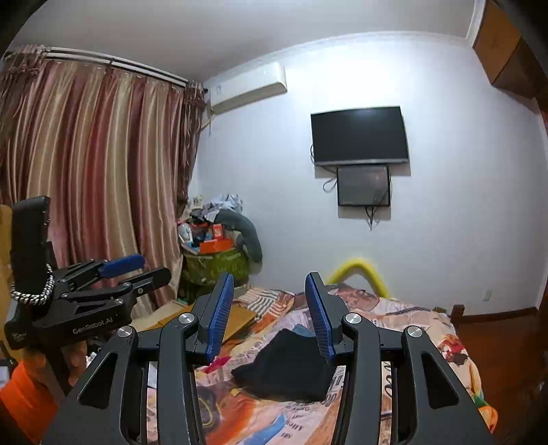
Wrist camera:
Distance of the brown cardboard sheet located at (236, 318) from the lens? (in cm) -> about 91 cm
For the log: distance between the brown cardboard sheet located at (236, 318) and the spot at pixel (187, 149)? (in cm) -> about 181 cm
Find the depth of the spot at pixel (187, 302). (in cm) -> about 189 cm
